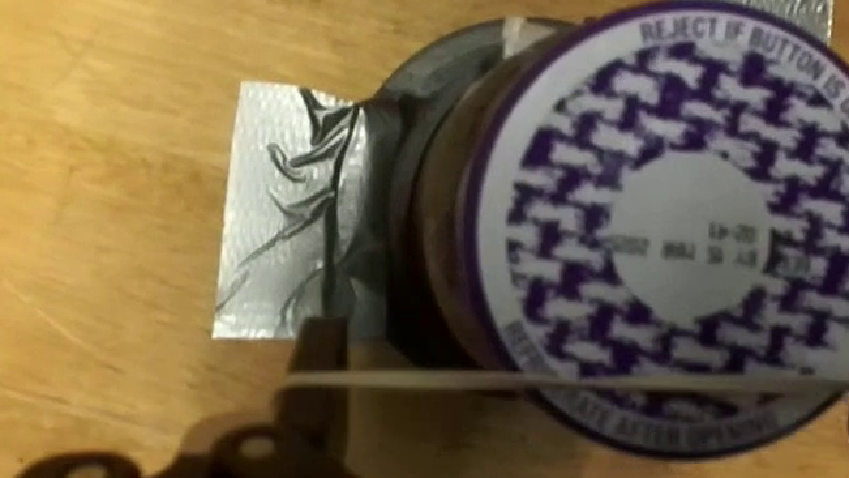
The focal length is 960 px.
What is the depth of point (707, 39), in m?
0.128
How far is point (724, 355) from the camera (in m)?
0.132
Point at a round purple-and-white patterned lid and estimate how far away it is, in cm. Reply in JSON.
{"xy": [689, 210], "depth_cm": 13.0}
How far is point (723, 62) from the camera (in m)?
0.129
